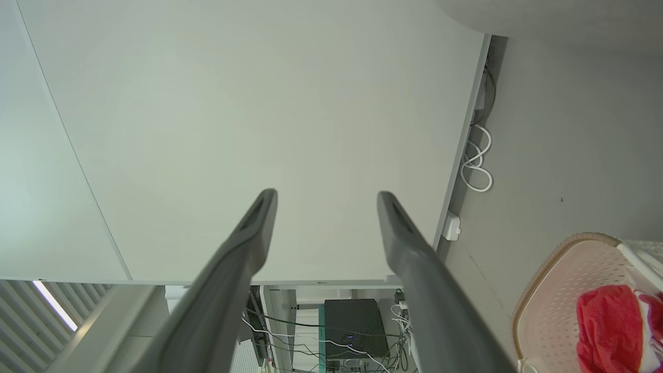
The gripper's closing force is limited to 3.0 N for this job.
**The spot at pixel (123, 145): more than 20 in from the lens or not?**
yes

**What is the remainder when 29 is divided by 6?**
The remainder is 5

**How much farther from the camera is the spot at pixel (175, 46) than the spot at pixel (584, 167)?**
5.7 in

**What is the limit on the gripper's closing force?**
The closing force is limited to 3.0 N.

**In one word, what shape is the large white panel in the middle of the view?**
Rectangular

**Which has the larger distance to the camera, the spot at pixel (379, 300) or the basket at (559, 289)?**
the spot at pixel (379, 300)

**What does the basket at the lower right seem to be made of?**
Plastic

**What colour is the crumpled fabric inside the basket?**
The crumpled fabric is mostly red, with some white.

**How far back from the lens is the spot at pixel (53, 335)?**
83.3 in

